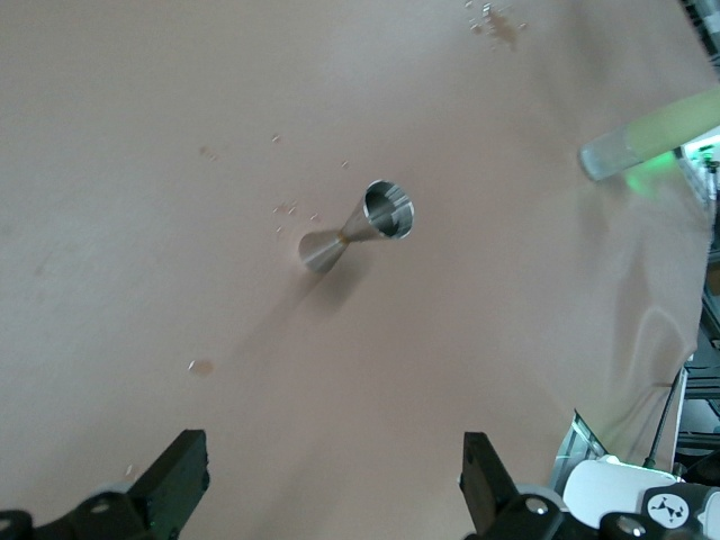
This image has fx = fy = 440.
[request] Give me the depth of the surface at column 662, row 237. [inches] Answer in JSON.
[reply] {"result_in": 36.0}
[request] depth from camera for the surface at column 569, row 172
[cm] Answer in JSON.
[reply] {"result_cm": 75.2}
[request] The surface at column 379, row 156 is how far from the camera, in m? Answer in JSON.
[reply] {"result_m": 0.503}
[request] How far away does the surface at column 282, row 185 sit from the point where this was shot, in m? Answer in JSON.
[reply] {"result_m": 0.420}
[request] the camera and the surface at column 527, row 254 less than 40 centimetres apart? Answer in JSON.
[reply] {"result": false}
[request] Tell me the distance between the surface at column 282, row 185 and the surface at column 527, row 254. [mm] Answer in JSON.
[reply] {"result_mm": 374}
